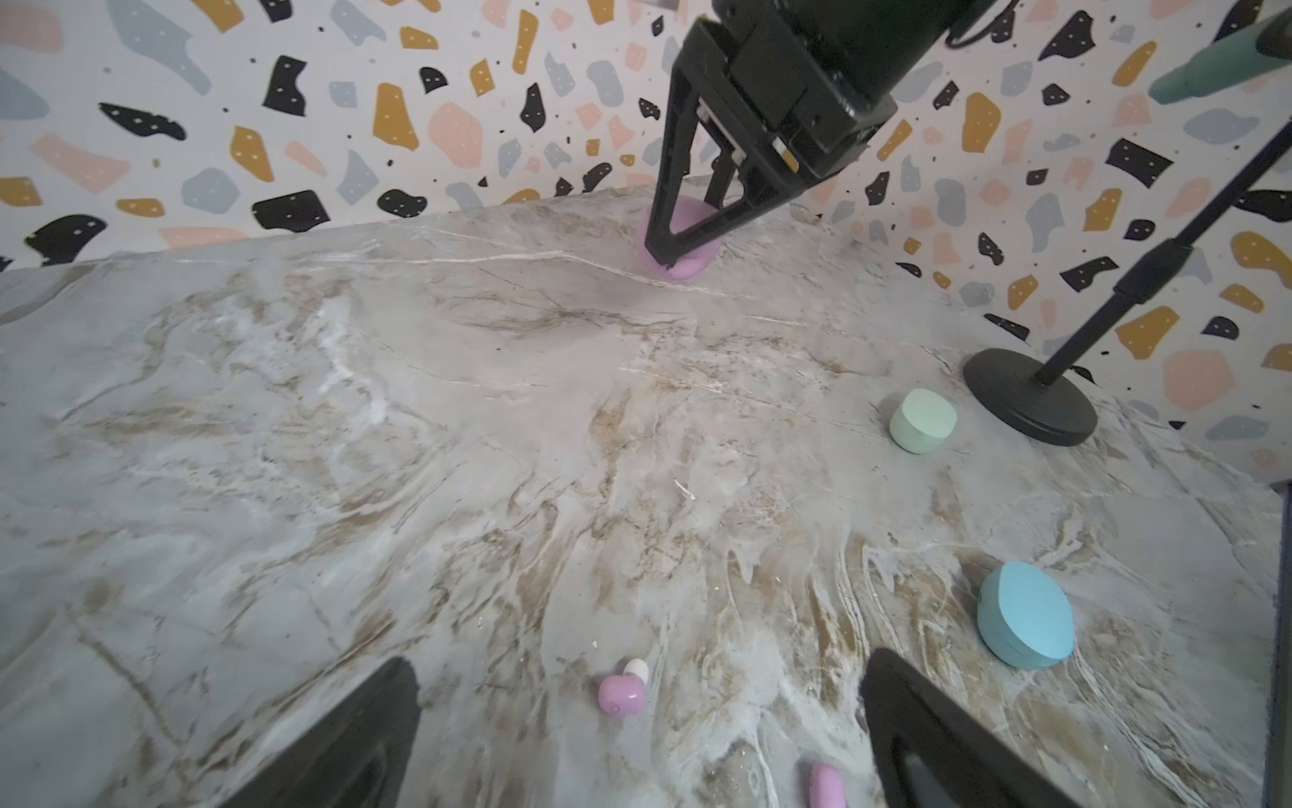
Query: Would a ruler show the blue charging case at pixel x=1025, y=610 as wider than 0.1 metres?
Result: No.
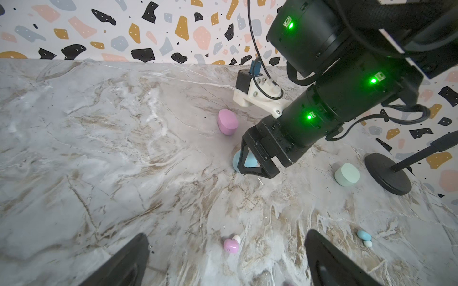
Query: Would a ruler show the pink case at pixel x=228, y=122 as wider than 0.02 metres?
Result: Yes.
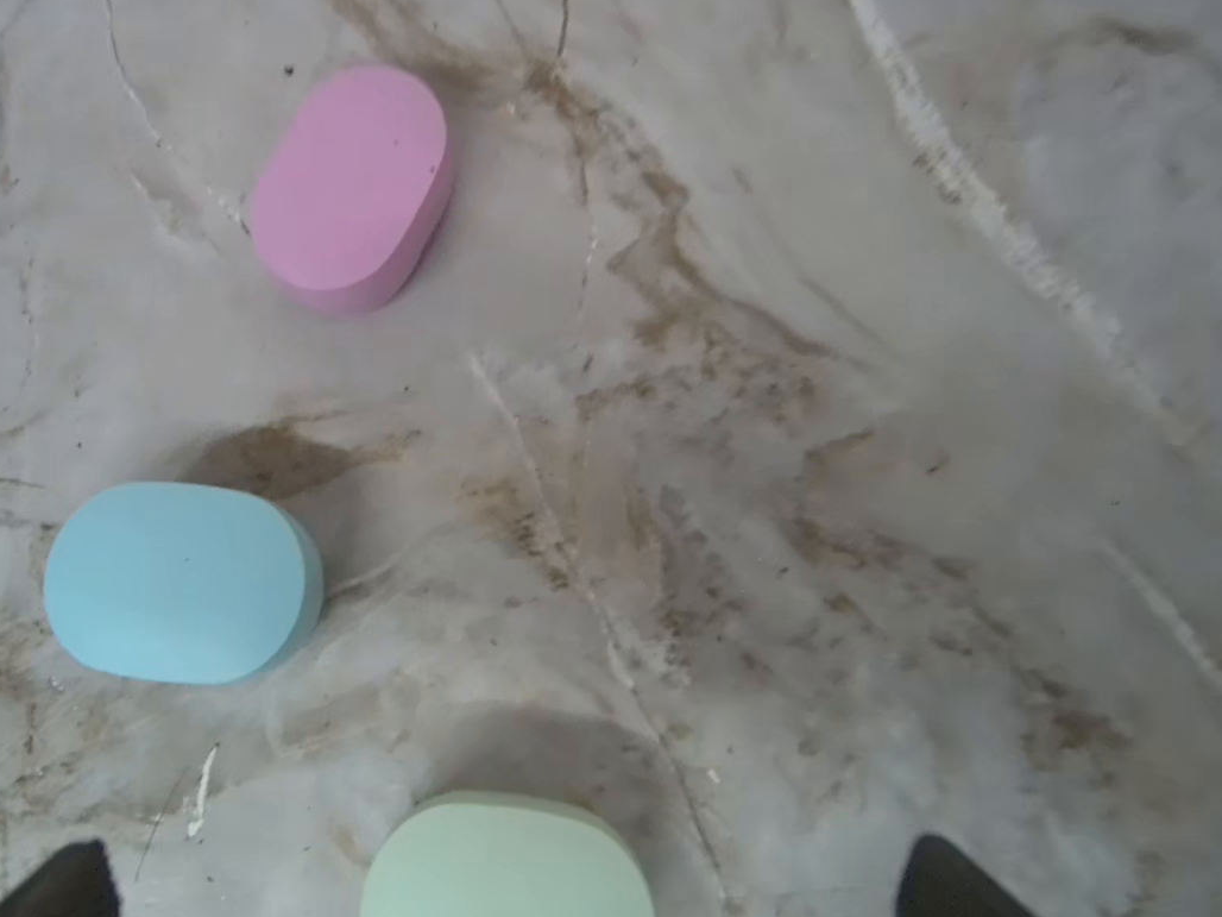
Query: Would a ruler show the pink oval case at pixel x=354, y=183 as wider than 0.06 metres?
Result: No.
